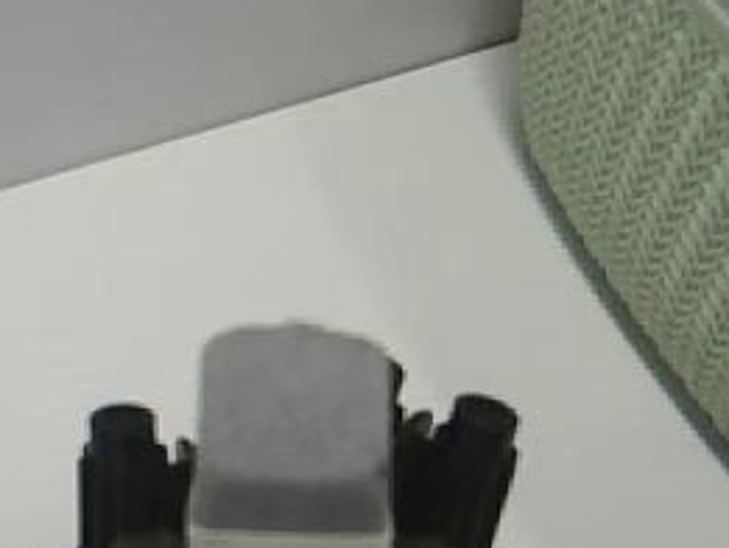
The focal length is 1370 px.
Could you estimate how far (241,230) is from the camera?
0.418 metres

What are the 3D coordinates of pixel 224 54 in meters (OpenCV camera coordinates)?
(-0.045, -0.070, 0.438)

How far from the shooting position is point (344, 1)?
0.451 m

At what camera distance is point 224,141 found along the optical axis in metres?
0.444

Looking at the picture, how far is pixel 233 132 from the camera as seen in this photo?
44.8 centimetres

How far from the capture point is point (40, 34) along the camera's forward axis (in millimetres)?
393

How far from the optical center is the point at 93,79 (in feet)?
1.363

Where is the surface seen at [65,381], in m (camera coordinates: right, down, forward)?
(-0.082, 0.030, 0.373)

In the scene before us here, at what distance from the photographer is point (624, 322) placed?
42.2cm

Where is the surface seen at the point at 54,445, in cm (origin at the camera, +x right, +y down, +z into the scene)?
(-8.2, 4.6, 35.8)

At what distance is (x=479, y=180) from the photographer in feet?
1.487

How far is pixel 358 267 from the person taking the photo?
1.366ft
